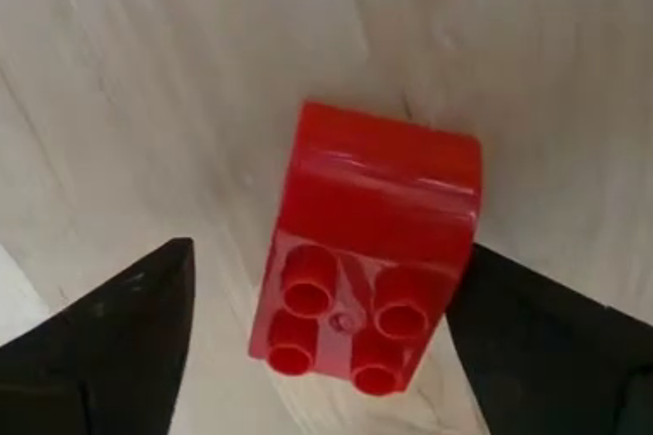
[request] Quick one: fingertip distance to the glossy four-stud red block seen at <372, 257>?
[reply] 0.8 in
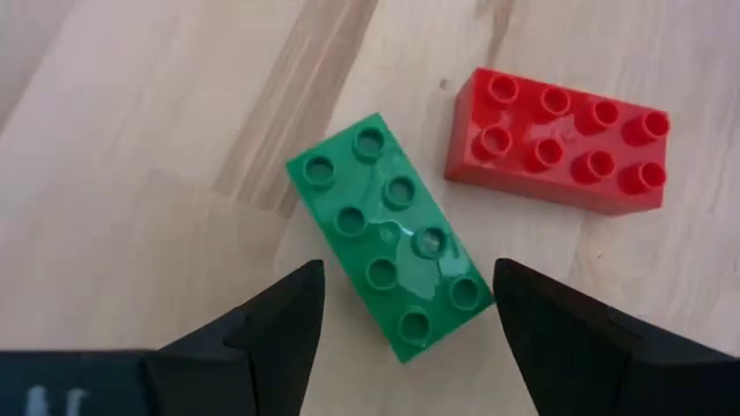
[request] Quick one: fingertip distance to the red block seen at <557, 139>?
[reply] 2.3 in
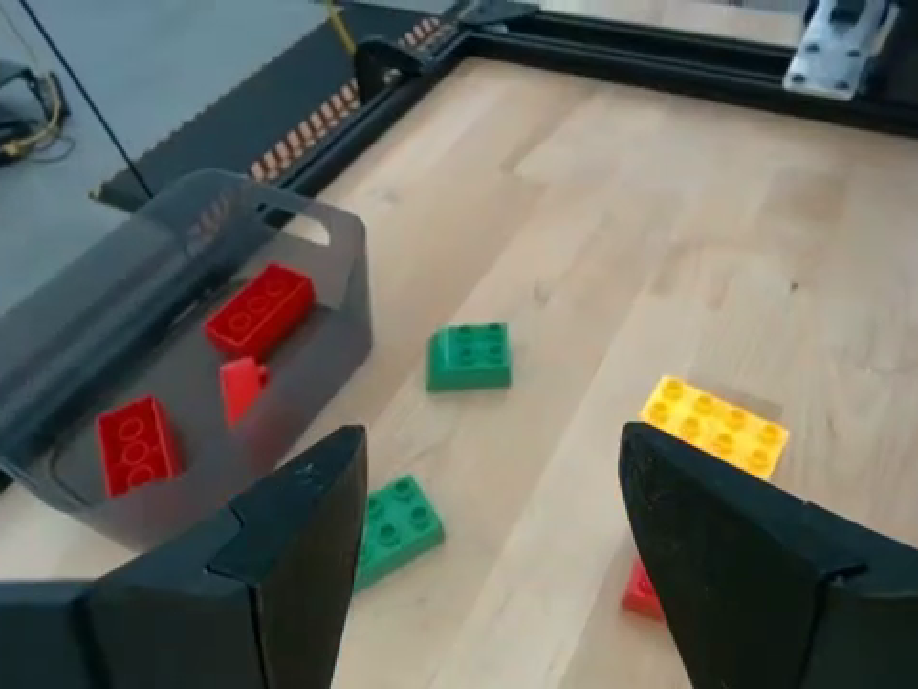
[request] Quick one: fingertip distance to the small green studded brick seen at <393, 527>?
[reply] 7.2 in
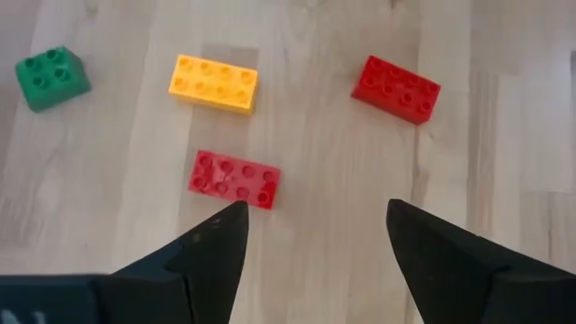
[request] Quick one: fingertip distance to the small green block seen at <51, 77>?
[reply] 9.3 in
